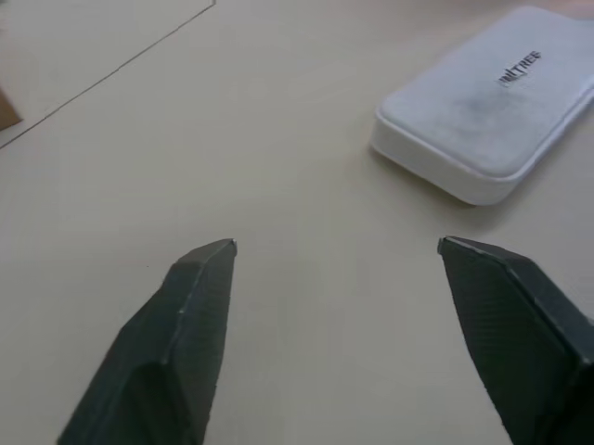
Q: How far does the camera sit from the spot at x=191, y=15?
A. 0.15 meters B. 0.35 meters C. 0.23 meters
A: B
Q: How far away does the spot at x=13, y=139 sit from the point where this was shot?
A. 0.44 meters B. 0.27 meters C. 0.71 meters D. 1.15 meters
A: B
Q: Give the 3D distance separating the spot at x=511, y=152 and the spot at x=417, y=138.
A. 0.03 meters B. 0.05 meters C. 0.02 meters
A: B
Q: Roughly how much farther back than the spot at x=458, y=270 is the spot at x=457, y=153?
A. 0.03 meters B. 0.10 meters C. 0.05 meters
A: B
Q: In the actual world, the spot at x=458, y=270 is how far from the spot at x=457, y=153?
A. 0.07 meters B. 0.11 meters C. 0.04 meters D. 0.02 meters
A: B
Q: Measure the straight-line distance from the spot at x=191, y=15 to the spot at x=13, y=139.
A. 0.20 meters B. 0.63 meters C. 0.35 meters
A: A
